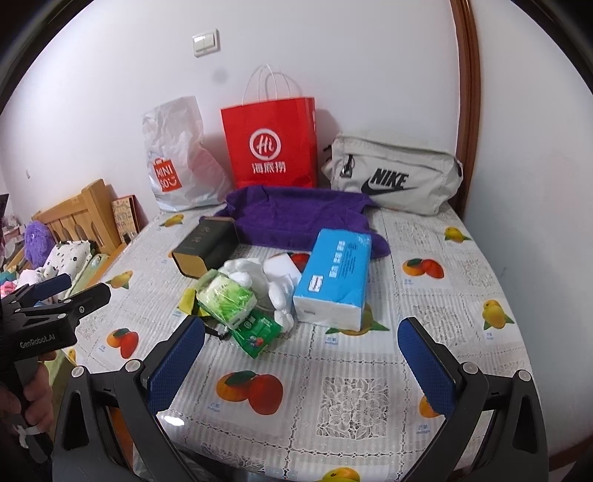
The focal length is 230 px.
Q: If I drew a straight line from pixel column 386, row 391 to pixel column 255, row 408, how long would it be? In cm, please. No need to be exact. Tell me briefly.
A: approx 15 centimeters
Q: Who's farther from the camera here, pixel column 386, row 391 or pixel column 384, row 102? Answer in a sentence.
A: Pixel column 384, row 102 lies farther out.
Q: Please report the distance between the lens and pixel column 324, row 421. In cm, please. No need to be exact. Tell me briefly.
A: Maybe 20 centimeters.
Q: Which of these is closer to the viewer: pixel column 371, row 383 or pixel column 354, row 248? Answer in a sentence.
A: That's pixel column 371, row 383.
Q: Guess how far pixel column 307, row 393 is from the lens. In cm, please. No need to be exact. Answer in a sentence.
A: That's 23 centimeters.
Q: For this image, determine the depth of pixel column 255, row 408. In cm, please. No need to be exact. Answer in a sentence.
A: It's 21 centimeters away.
